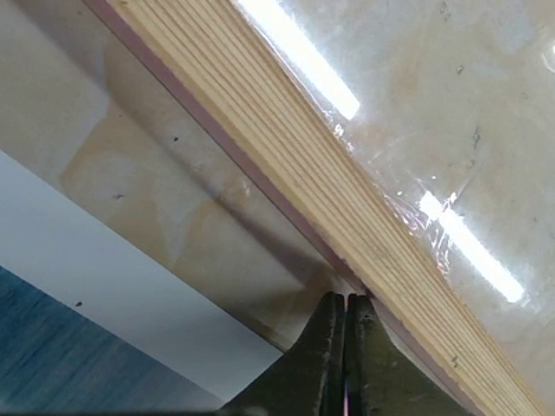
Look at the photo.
For this image, determine the depth of pixel 552,186. No need to be exact.
=> Approximately 18 cm
What distance separates pixel 96,67 from pixel 104,408? No need to be exact.
=> Approximately 7 cm
I'd like the distance from the camera to pixel 378,404. No need to be exact.
=> Approximately 8 cm
